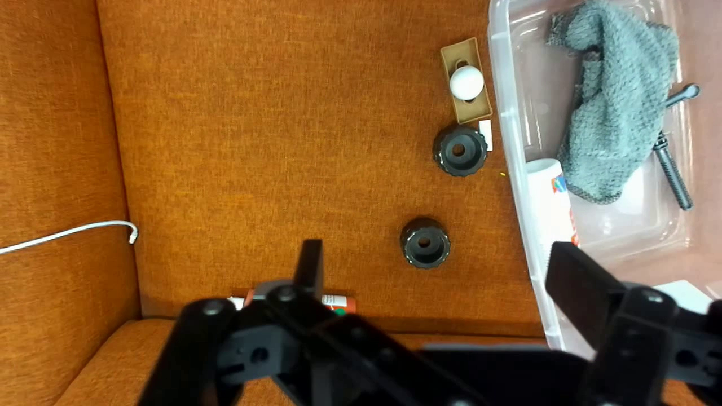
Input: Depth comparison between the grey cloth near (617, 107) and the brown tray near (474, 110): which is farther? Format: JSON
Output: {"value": "brown tray"}
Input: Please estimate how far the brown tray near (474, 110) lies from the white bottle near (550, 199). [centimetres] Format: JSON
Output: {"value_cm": 13.6}
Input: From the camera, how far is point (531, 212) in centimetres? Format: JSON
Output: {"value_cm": 42.1}
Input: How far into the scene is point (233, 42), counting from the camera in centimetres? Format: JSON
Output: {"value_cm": 47.8}
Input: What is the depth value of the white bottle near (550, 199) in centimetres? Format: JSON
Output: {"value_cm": 45.6}
